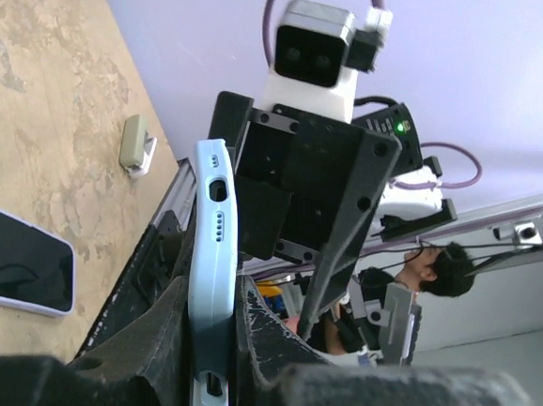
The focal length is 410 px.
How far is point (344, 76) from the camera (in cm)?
24.6
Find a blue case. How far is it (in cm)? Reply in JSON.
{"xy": [213, 239], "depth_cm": 11.3}
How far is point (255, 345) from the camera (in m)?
0.081
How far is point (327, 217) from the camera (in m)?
0.259
